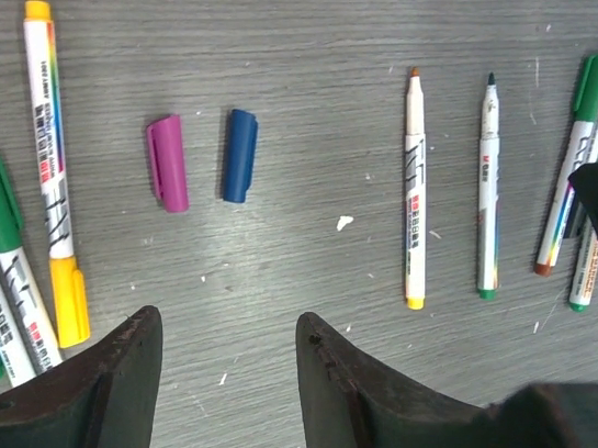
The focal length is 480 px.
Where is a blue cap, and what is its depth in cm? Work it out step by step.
Location: (243, 122)
Endpoints: (236, 202), (244, 111)
Apparent size = √((244 - 236)² + (202 - 111)²) = 91 px
Physical size ≈ 4.1 cm
Depth = focal length · physical size / apparent size = 480 · 4.1 / 91 = 21.6 cm
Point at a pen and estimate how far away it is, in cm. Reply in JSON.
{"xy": [68, 283], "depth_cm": 20.1}
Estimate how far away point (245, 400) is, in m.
0.26
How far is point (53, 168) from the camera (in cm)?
18.9
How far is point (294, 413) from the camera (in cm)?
27.4
